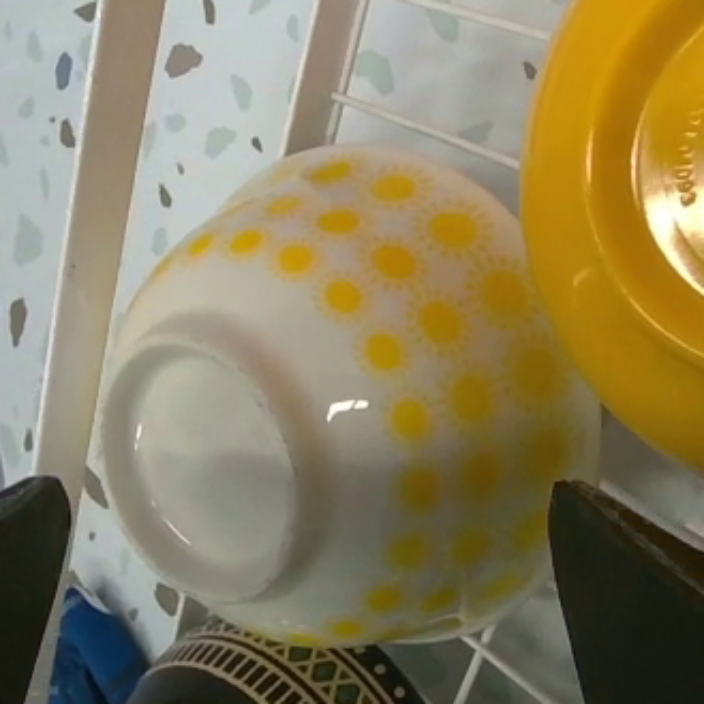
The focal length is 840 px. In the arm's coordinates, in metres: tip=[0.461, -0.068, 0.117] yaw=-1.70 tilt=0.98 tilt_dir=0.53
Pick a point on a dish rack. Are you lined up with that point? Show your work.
Dish rack: at (499, 683)
Going straight down, the gripper lands at: (307, 495)
Error right in the image ≈ -0.020 m, after correcting for the viewing angle (in raw pixels, the point is right of the landing spot)
Error up in the image ≈ -0.084 m
Image right, in the arm's axes = (cos(yaw), sin(yaw)) = (cos(-1.70), sin(-1.70)) = (-0.129, -0.992)
Image up, in the arm's axes = (-sin(yaw), cos(yaw)) = (0.992, -0.129)
Move = error right × image right + error up × image up = -0.020 × (-0.129, -0.992) + (-0.084) × (0.992, -0.129) = (-0.081, 0.031) m
Goal = tip + move = (0.461, -0.068) + (-0.081, 0.031) = (0.380, -0.037) m
Length of the move = √((-0.081)² + 0.031²) = 0.087 m
Lined up (within 0.02 m)? 0.087 ≥ 0.02, so no
